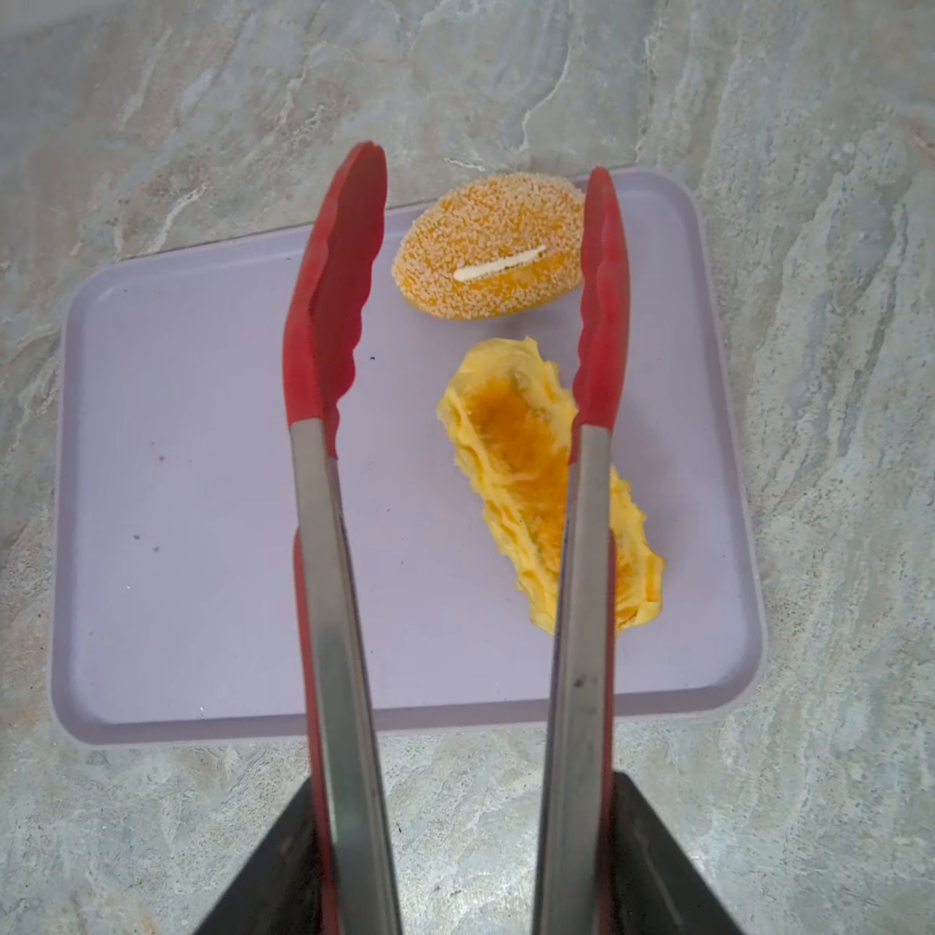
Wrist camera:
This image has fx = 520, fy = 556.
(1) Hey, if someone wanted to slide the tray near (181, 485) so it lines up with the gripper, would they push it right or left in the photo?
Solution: Right
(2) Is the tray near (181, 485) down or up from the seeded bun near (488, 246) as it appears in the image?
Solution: Down
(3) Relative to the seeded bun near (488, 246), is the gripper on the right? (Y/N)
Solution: N
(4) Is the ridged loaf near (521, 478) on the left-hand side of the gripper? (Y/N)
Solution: N
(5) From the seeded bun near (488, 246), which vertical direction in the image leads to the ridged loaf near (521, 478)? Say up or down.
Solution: Down
